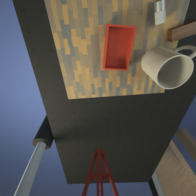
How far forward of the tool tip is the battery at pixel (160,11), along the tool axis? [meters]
0.292 meters.
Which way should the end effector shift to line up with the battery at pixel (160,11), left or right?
Right.
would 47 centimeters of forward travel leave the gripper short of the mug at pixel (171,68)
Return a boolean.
False
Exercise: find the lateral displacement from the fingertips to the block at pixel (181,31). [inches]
Right 9.1 inches.
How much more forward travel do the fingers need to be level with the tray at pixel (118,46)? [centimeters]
31.2 centimeters.
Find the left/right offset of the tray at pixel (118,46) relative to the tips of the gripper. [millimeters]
Right 66 millimeters.
